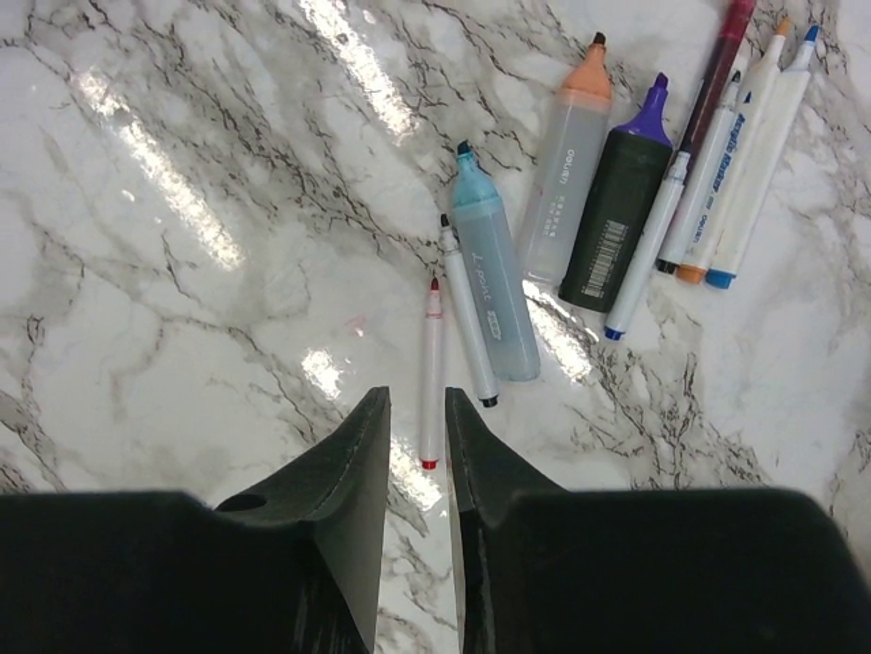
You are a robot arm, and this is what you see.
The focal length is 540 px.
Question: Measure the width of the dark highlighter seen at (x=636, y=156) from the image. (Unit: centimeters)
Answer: 3 cm

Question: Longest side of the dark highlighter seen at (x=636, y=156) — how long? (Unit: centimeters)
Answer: 10 cm

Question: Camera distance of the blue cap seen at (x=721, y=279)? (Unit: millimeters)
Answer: 233 mm

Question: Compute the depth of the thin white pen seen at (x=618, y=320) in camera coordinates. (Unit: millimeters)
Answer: 236 mm

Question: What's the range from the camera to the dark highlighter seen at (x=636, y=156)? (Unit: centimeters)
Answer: 22 cm

